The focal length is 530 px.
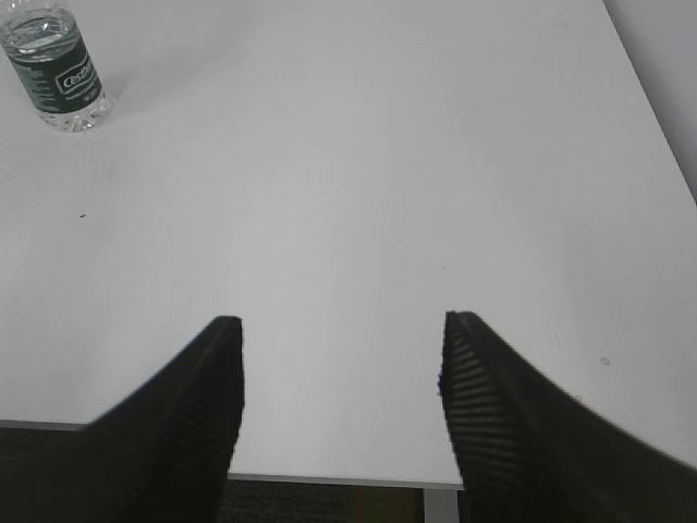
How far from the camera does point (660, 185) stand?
502mm

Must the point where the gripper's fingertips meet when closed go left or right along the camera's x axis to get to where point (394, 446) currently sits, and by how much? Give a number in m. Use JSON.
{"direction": "right", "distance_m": 0.029}

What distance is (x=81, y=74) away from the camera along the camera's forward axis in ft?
1.52

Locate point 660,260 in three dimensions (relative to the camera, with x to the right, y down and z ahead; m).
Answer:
(0.257, 0.016, 0.448)

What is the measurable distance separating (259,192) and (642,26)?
50.1cm

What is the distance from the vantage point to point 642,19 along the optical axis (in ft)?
2.10

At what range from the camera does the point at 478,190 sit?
0.49m

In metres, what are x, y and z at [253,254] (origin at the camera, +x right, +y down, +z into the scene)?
(-0.080, 0.011, 0.436)

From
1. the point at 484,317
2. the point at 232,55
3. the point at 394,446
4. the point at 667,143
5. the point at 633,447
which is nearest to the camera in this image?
the point at 633,447

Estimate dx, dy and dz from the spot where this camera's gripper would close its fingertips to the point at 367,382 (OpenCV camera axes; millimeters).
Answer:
(13, 73, 251)

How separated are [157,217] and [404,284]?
0.22m

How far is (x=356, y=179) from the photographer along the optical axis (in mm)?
493

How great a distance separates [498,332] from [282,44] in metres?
0.42

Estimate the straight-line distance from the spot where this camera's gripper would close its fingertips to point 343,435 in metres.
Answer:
0.25

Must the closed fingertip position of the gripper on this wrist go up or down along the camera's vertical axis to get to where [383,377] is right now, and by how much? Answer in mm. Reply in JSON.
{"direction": "down", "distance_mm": 70}

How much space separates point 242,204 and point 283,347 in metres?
0.14

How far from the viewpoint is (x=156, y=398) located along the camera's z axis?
84 millimetres

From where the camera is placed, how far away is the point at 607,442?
0.235 ft

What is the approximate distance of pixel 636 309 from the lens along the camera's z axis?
41.7 centimetres

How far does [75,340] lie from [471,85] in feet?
1.49

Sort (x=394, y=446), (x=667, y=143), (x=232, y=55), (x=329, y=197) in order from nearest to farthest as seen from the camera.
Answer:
(x=394, y=446)
(x=329, y=197)
(x=667, y=143)
(x=232, y=55)

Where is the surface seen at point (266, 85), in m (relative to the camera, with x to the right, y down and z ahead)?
(-0.091, -0.167, 0.574)

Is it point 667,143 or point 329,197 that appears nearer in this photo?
point 329,197

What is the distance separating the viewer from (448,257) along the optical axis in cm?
44.1

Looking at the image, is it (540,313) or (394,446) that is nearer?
(394,446)

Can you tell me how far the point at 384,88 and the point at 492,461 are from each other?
528 millimetres

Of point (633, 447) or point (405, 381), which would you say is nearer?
point (633, 447)
